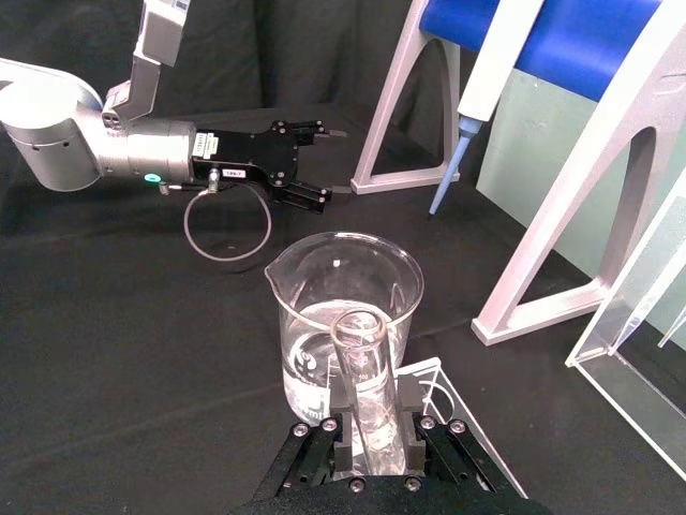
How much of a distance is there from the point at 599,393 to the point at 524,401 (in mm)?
67

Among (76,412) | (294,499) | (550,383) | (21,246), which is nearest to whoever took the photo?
(294,499)

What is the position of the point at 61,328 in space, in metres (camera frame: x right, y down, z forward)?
(-0.244, 0.061, 0.364)

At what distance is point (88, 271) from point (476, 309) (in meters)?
0.392

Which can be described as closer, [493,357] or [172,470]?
[172,470]

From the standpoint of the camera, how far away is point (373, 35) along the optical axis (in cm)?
78.1

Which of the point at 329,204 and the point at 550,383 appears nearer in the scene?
the point at 550,383

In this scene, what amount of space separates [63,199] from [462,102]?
18.97 inches

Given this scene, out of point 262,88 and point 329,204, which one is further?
point 262,88

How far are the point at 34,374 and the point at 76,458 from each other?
0.090 meters

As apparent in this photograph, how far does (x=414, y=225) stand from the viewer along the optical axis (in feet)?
1.739

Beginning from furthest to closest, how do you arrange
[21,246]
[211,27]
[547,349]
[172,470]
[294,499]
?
[211,27], [21,246], [547,349], [172,470], [294,499]

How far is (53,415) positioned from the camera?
303mm

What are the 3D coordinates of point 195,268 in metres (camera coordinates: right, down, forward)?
(-0.151, 0.011, 0.436)

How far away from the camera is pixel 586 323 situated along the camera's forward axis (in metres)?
0.409

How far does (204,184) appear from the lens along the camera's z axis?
41.4 cm

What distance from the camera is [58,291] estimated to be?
39.9cm

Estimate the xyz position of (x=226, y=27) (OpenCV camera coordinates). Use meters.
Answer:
(-0.191, -0.381, 0.691)

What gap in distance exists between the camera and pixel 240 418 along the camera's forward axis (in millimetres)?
311

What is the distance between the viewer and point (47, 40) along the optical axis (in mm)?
629

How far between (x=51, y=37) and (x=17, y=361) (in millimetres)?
538

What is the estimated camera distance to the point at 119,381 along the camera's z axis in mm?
329

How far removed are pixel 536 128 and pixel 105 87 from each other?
0.784m
